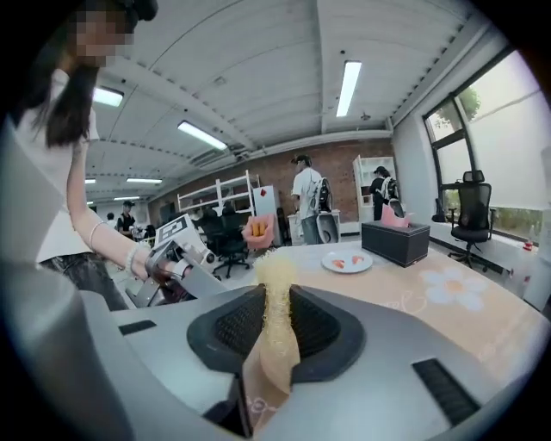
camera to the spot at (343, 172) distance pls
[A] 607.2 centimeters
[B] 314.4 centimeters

[B]

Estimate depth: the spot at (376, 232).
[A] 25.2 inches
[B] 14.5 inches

[B]

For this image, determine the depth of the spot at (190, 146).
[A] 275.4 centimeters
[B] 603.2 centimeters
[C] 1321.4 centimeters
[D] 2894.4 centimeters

[A]

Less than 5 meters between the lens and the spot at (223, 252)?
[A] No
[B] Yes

[B]

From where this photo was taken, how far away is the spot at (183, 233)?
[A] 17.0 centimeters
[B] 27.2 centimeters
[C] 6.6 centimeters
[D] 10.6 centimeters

[A]

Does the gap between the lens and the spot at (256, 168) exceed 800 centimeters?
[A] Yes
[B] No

[B]

